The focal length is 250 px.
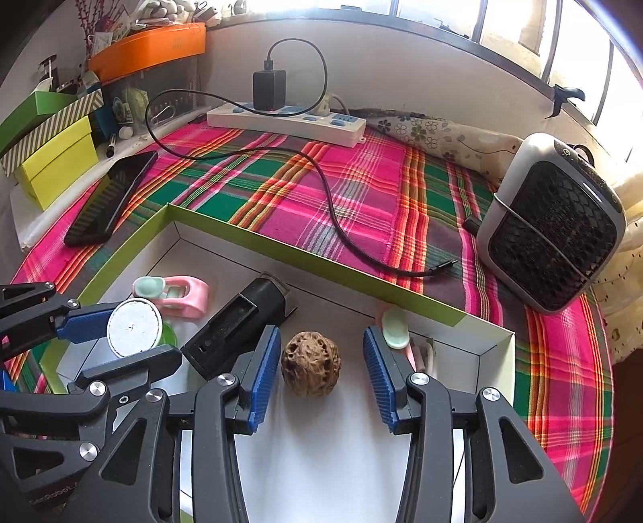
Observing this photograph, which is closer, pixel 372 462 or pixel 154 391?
pixel 154 391

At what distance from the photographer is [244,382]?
0.08 metres

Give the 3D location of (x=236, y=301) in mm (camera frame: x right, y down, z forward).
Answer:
(-43, 16, 121)

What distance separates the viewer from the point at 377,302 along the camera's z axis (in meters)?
0.13

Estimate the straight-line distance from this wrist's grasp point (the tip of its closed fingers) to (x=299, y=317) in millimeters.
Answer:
21

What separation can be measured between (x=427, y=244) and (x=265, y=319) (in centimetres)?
14.9

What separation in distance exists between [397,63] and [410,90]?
52mm

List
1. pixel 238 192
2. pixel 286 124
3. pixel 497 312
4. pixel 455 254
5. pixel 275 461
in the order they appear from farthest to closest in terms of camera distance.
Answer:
1. pixel 286 124
2. pixel 238 192
3. pixel 455 254
4. pixel 497 312
5. pixel 275 461

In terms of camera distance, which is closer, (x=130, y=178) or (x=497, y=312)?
(x=497, y=312)

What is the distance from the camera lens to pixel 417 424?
2.48 inches

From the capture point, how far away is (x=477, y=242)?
0.19 m

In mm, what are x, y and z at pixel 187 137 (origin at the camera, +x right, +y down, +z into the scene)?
(-208, -207, 307)

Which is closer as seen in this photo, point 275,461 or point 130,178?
point 275,461

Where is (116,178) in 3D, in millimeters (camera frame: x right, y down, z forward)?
(-250, -113, 212)

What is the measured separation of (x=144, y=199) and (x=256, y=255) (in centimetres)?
16.8

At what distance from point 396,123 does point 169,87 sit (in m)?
0.44

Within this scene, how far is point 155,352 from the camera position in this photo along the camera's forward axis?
84 millimetres

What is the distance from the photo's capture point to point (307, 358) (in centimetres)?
10.3

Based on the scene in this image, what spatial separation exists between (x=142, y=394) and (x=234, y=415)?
0.157ft

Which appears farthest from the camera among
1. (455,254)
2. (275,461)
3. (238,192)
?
(238,192)

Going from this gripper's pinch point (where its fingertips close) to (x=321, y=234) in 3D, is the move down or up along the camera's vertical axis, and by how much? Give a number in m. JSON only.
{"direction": "up", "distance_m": 0.063}

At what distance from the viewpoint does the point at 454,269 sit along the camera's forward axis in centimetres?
18.2

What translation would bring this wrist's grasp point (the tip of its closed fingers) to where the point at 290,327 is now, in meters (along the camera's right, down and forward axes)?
(-0.018, -0.004, 0.009)

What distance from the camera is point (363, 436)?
104mm

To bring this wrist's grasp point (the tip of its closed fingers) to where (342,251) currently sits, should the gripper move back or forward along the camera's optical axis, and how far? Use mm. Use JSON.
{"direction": "forward", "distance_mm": 50}

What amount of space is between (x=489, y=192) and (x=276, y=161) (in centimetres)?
29.9

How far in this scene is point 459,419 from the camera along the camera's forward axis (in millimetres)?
63
